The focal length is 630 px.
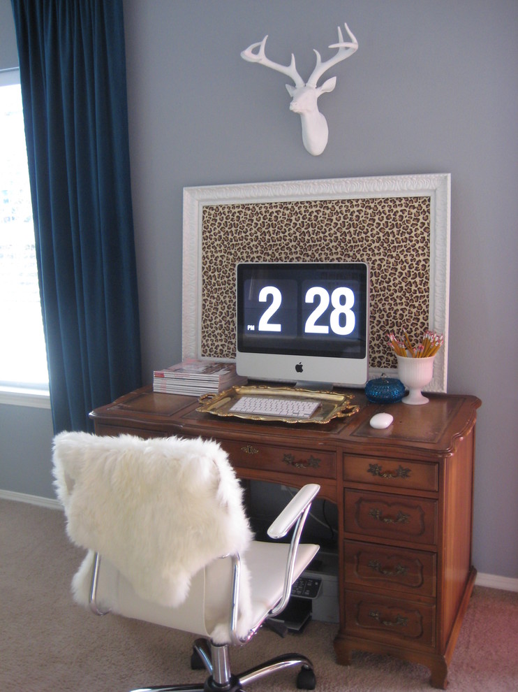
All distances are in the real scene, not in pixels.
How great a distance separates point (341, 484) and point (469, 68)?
4.83 feet

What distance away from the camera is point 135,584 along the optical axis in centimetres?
148

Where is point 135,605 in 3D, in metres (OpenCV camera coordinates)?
(-0.31, 0.65, 1.58)

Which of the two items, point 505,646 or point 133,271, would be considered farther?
point 133,271

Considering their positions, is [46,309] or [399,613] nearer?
[399,613]

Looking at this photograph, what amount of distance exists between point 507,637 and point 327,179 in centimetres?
173

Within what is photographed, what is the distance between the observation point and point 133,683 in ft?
6.47

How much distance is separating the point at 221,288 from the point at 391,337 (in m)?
0.78

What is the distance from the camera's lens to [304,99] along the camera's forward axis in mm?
2242

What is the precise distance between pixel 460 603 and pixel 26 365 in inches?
93.1

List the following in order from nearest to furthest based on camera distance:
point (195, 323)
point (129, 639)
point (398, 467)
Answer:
point (398, 467) → point (129, 639) → point (195, 323)

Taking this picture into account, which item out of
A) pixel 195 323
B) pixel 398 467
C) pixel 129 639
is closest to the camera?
pixel 398 467

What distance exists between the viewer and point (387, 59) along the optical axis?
227cm

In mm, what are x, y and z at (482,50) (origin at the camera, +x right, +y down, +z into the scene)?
(756, -1000, 2141)

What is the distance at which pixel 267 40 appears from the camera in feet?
7.97

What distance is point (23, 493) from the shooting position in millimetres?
3326

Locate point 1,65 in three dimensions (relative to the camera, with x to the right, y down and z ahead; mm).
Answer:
(-1223, -1332, 3000)

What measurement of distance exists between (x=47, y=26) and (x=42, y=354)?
153 cm

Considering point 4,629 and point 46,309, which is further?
point 46,309

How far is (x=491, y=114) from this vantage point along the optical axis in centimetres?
216

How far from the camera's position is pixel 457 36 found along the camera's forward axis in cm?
217

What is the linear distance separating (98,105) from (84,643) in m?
2.11

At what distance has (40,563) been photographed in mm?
2719
